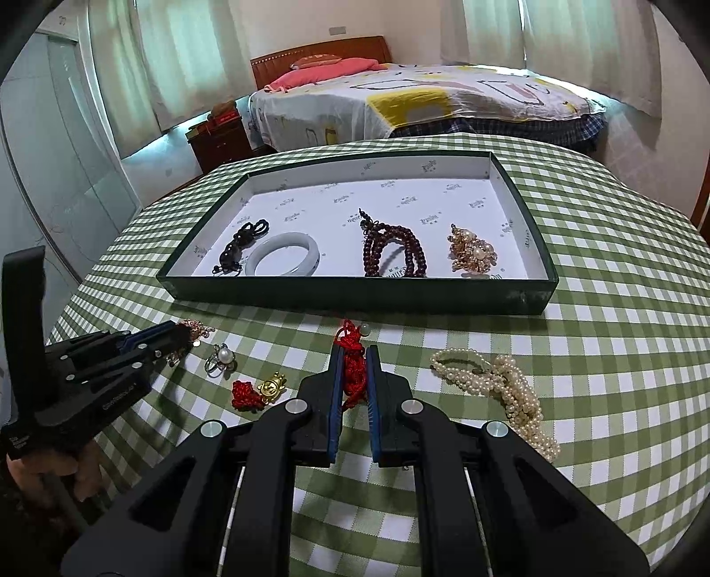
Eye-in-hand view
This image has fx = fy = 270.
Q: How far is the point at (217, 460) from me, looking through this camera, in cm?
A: Maybe 5.0 cm.
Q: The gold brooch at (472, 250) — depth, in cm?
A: 18.6 cm from the camera.
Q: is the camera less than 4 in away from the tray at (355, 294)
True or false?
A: False
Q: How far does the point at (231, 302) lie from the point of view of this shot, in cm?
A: Depth: 21.6 cm.
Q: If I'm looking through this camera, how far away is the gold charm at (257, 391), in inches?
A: Approximately 6.3 in.
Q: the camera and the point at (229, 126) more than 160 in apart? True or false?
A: False
